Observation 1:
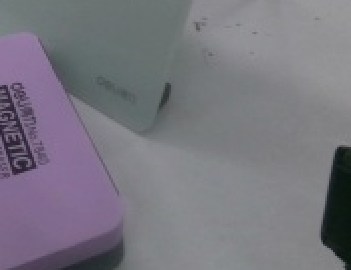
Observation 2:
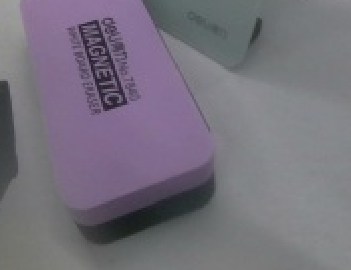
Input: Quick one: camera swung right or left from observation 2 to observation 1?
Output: right
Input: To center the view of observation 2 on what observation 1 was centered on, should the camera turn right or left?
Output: right
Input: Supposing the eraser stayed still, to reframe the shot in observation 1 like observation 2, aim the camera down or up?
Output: down
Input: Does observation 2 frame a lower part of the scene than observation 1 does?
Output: yes
